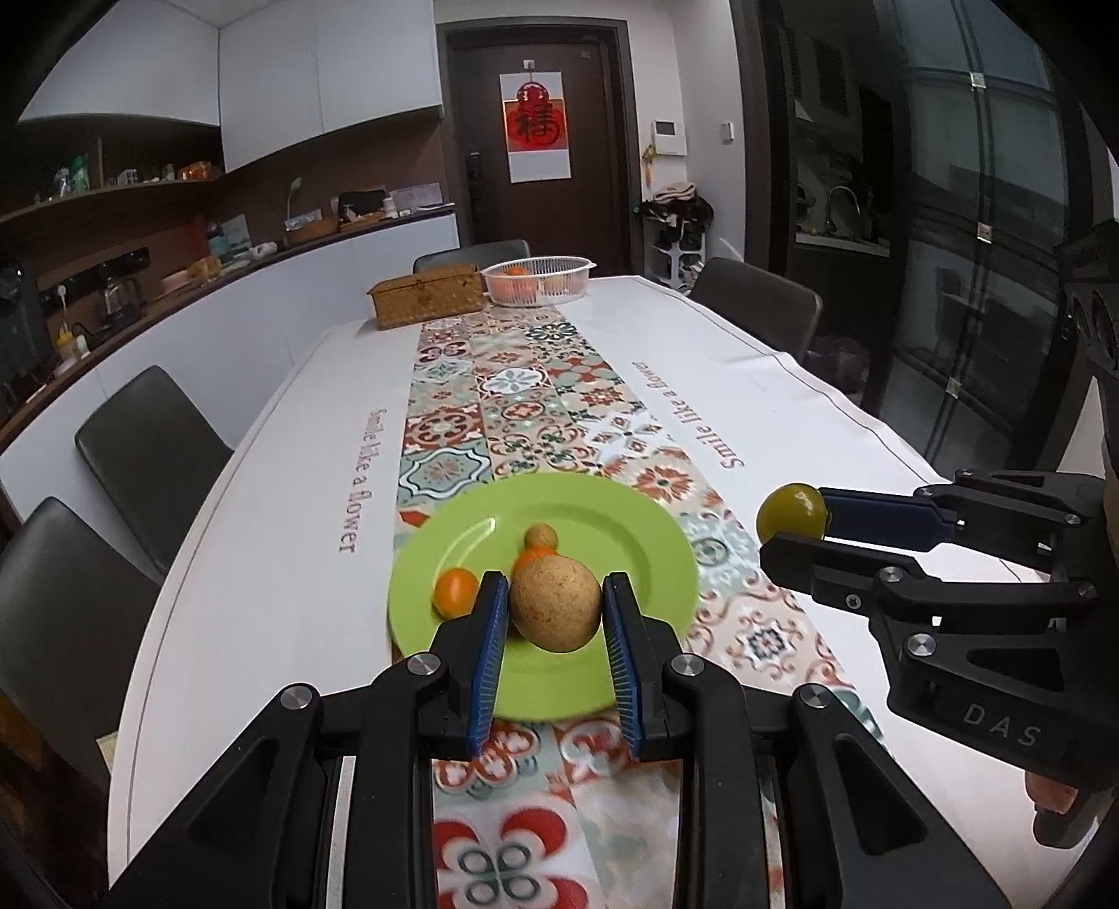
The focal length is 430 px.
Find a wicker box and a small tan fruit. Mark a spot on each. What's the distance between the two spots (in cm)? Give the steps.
Wicker box: at (440, 291), depth ≈ 87.4 cm
Small tan fruit: at (553, 594), depth ≈ 11.4 cm
Offset across the image ≈ 50.8 cm
Depth offset = 87.4 - 11.4 = 76.0 cm
Total distance = √(offset across the image² + depth offset²) = √(50.8² + 76.0²) = 91.4 cm
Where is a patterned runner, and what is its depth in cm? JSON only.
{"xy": [553, 819], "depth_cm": 17.5}
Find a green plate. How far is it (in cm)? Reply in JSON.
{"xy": [608, 525], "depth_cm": 33.8}
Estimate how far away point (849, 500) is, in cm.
12.2
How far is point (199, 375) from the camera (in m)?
0.957
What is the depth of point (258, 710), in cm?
22.2
